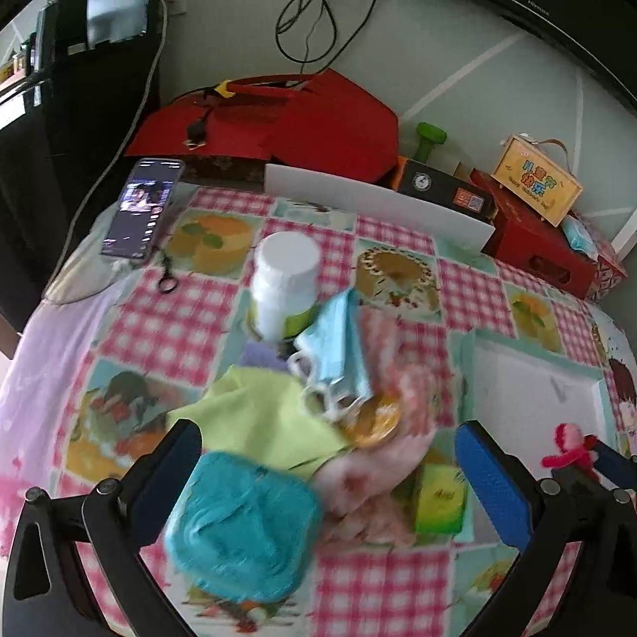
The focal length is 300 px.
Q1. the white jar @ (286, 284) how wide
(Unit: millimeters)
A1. 56 mm

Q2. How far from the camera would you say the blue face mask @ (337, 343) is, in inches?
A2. 8.7 in

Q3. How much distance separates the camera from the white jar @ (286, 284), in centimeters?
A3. 22.0 cm

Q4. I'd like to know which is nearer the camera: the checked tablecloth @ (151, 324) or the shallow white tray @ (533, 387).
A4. The checked tablecloth

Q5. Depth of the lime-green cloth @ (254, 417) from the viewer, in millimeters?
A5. 227 mm

